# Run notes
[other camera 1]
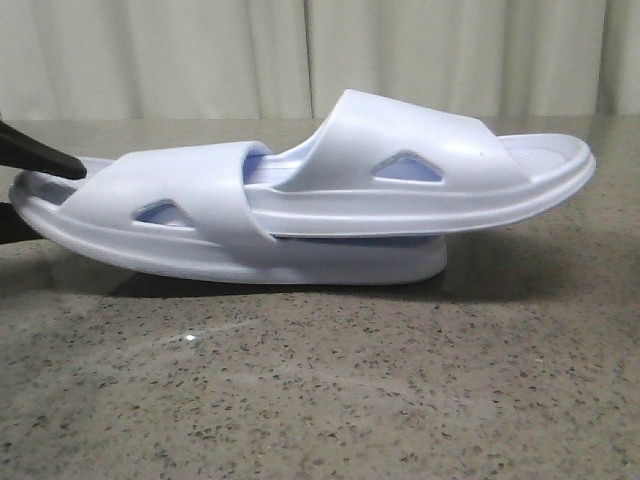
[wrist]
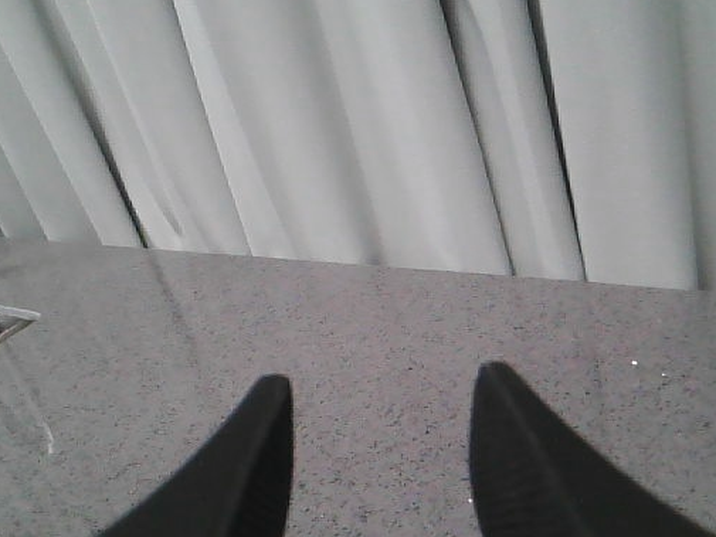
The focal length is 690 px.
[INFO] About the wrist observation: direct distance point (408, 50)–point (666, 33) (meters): 0.218
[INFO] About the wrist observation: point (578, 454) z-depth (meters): 0.084
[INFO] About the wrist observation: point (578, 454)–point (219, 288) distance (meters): 0.789
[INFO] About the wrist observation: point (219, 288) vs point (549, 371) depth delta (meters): 0.310
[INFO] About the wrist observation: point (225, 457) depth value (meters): 0.088
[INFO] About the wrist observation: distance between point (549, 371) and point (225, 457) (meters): 0.484
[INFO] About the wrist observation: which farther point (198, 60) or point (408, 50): point (198, 60)
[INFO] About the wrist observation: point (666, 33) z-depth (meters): 0.505
